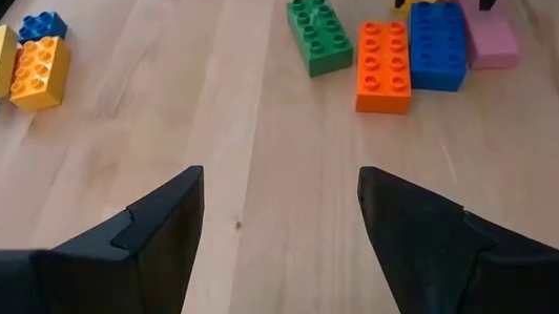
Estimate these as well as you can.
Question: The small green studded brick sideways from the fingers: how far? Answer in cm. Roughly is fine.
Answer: 4 right

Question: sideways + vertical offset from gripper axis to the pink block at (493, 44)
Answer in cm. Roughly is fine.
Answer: 15 right, 3 up

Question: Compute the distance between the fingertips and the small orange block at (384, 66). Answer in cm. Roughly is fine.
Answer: 15

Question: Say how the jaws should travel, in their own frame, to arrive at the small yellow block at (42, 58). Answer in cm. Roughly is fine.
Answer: 19 left, 1 up, 19 forward

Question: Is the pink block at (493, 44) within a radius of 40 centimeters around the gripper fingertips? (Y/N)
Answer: Y.

